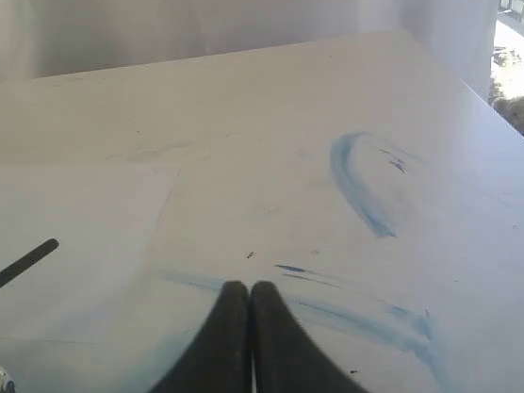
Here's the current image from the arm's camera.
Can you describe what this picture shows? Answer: A pale table with blue smears and a few dark marks on it, a white sheet and a thin dark stick at the left, and dark gripper fingers at the bottom.
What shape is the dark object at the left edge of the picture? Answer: Thin, straight stick
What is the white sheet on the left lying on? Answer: The table
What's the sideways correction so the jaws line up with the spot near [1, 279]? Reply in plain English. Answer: My estimate is 16.2 cm left.
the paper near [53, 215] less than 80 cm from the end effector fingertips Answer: yes
